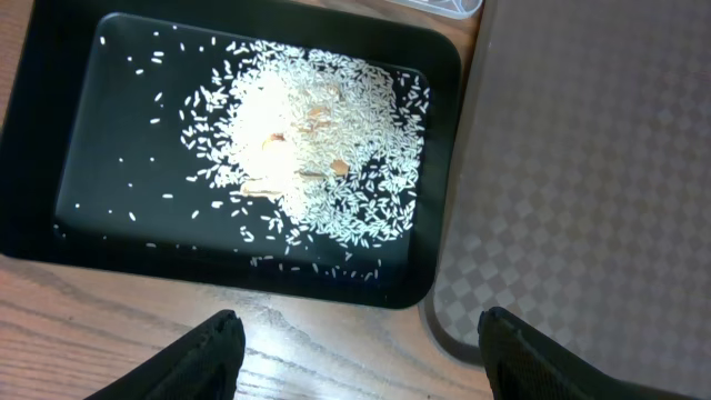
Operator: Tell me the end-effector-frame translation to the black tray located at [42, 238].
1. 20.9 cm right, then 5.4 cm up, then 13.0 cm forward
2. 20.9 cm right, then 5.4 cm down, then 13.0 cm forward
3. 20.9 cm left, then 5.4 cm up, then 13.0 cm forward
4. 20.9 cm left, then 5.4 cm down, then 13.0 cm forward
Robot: 4
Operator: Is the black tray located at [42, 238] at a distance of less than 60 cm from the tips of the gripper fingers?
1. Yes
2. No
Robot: 1
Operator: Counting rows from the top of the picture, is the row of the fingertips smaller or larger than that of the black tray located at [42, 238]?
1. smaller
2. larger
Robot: 2
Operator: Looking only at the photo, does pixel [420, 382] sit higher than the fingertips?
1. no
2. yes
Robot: 1
